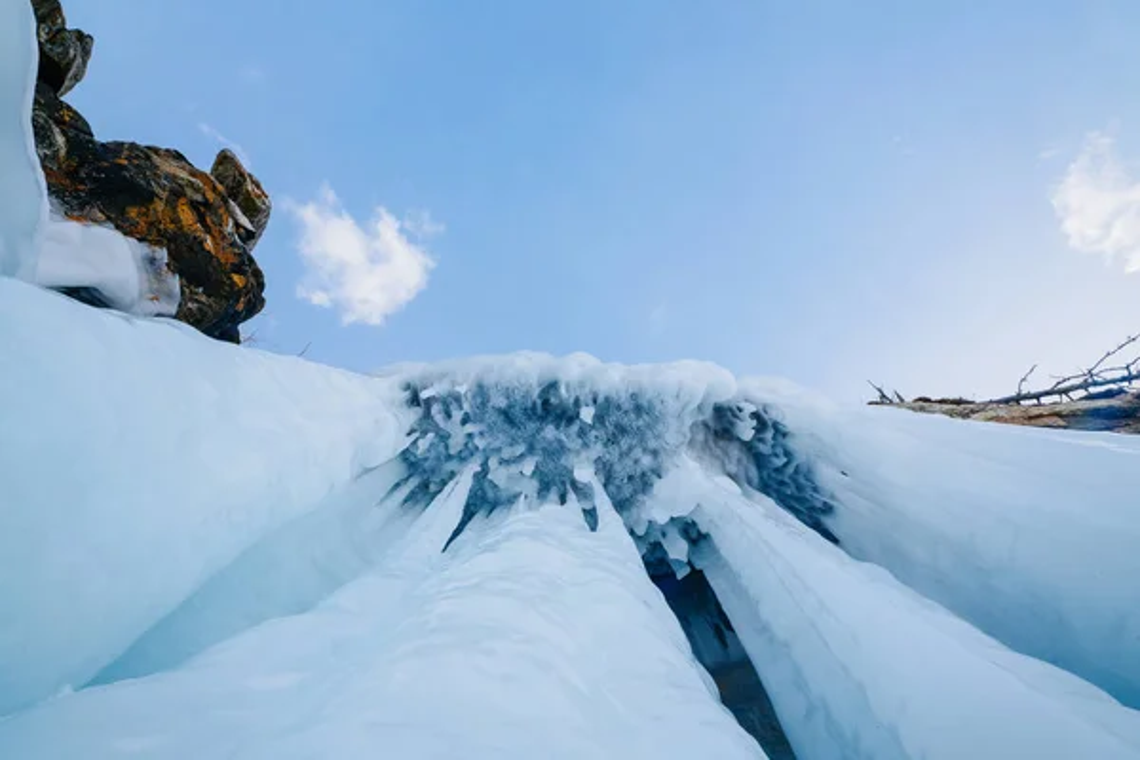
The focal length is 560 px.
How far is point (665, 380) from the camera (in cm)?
191.9
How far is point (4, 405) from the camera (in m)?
0.833
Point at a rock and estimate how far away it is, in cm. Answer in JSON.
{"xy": [244, 196], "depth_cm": 293.5}
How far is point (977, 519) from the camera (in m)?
1.363
